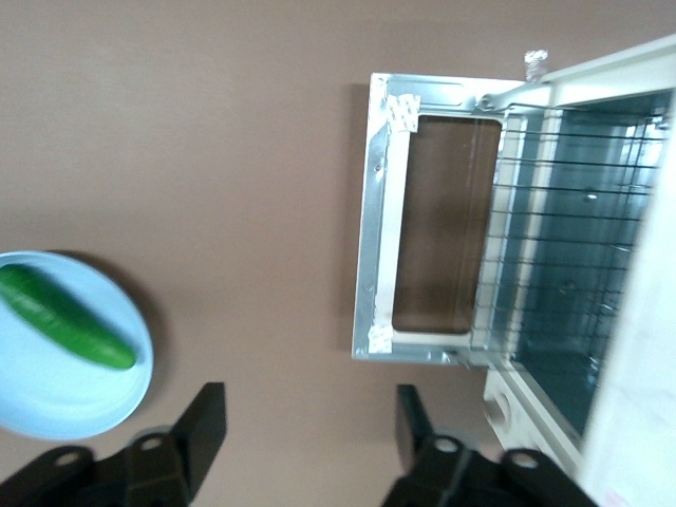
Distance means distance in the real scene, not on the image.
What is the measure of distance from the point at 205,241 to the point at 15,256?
0.193m

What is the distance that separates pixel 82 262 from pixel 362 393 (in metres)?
0.355

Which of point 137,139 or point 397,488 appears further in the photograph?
point 137,139

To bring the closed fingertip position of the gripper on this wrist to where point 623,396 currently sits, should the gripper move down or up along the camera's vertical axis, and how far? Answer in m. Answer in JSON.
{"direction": "down", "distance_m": 0.041}

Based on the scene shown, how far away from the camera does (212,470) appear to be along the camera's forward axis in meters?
0.522

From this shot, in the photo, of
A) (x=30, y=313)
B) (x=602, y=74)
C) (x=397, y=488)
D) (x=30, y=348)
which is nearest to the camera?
(x=397, y=488)

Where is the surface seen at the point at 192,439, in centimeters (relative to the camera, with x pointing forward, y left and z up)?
(11.1, 4.1, -5.1)

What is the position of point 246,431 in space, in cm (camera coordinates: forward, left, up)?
(50.8, 12.1, -22.3)

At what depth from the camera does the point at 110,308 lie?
0.452 meters

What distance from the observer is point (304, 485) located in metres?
0.533

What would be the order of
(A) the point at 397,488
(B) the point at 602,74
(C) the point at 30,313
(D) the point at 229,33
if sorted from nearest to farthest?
(A) the point at 397,488 < (B) the point at 602,74 < (D) the point at 229,33 < (C) the point at 30,313

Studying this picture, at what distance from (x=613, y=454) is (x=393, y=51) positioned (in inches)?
15.25

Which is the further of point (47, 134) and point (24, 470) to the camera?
point (47, 134)

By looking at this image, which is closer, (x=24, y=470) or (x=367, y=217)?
(x=24, y=470)

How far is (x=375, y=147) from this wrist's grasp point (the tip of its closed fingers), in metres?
0.283

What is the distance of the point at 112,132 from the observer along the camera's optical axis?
0.411 m

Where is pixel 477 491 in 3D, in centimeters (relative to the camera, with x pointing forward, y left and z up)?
(9.3, -3.1, -5.5)

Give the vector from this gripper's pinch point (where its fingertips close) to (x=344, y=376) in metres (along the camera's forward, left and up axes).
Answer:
(0.338, -0.012, -0.095)

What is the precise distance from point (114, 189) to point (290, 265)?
0.662 feet

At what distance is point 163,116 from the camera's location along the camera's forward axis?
0.409m

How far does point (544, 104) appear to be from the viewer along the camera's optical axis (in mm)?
374

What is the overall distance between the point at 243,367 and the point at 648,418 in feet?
1.274

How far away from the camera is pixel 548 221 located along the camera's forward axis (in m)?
0.403

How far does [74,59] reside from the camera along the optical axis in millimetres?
393

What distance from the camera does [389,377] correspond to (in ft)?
1.625

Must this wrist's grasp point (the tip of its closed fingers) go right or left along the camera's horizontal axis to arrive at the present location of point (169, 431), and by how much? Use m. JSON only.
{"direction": "left", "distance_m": 0.037}

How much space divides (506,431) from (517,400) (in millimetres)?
36
